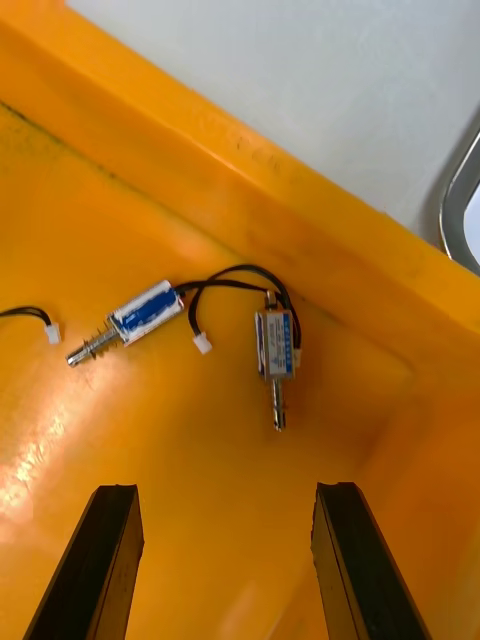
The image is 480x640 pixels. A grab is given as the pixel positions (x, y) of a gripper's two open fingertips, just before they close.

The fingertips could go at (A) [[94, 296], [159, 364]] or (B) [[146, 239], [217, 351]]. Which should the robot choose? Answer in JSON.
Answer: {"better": "A", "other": "blocked"}

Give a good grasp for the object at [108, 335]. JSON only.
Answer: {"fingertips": [[102, 292], [149, 363]]}

